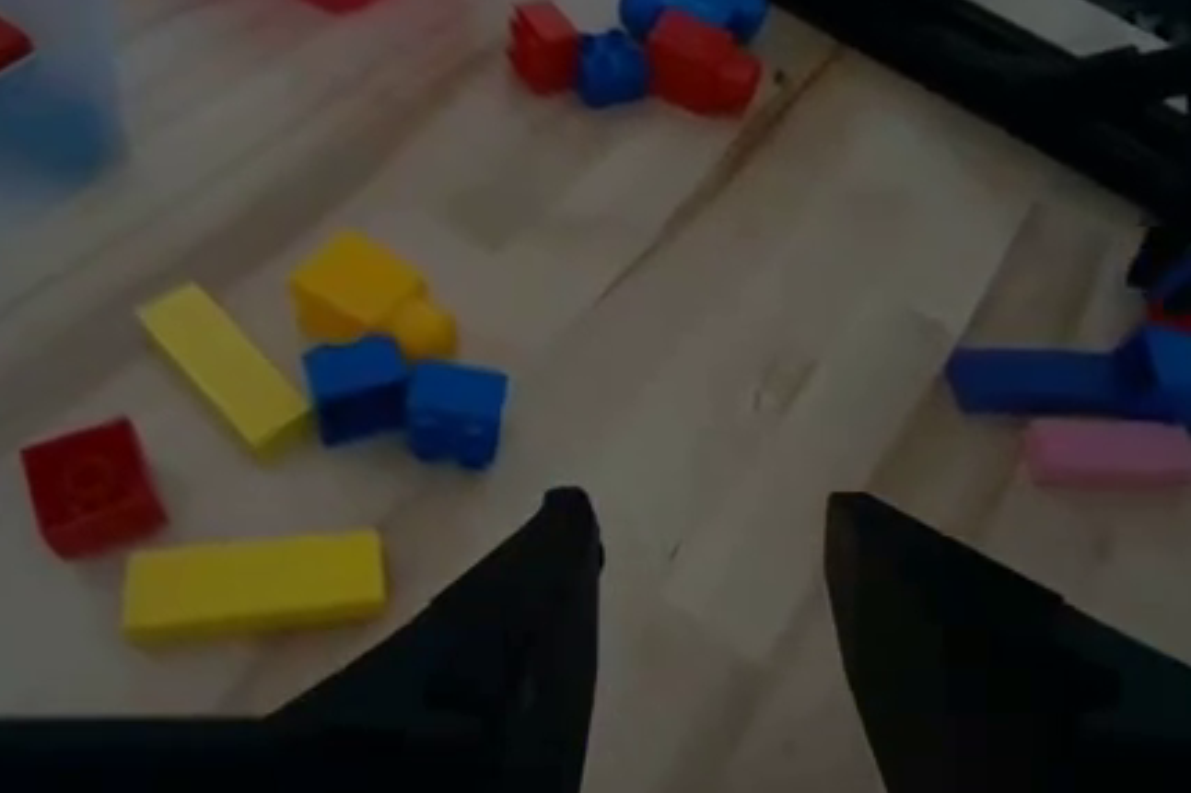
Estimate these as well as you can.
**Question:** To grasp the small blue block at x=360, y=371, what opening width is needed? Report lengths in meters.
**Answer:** Best guess: 0.031m.

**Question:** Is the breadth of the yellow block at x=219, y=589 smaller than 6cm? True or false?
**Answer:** true

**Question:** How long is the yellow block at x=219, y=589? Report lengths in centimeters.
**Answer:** 7.4cm end to end.

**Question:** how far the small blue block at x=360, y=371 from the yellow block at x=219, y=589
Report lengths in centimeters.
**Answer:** roughly 8.1cm

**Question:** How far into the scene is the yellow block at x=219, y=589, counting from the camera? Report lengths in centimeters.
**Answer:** The yellow block at x=219, y=589 sits about 26.9cm away.

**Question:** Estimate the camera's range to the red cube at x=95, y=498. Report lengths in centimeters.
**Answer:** 27.0cm or so.

